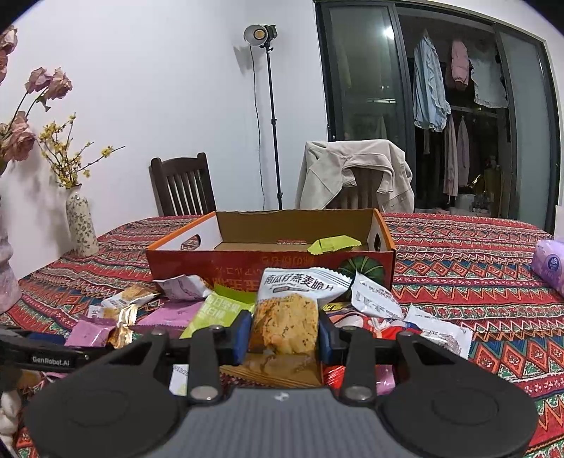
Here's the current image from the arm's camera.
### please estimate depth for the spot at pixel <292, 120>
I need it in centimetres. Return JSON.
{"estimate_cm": 176.1}

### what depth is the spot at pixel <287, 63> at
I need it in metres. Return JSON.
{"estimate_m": 1.592}

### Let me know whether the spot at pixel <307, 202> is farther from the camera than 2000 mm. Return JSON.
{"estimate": false}

